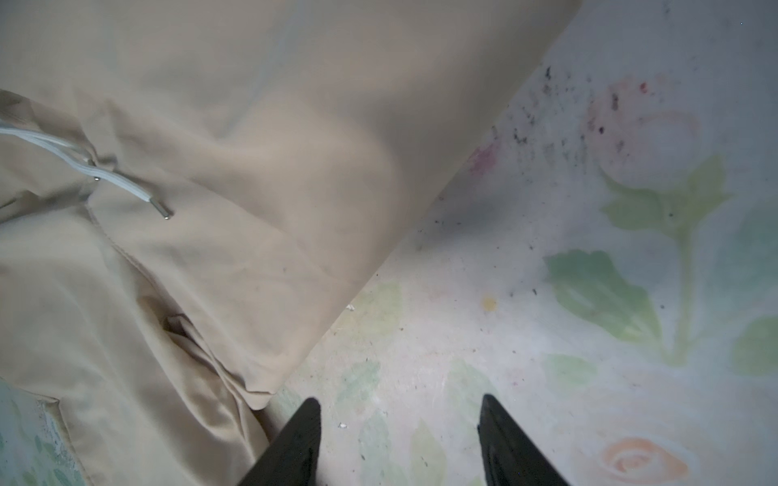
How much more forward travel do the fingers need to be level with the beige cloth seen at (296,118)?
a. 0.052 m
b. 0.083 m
b
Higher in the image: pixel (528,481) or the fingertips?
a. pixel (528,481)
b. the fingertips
b
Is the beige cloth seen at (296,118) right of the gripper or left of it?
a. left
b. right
a
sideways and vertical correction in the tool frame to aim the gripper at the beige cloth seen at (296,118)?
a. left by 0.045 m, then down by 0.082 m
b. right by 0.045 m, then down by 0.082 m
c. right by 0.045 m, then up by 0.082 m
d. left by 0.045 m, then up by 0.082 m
d
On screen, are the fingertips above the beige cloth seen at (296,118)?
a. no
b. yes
a
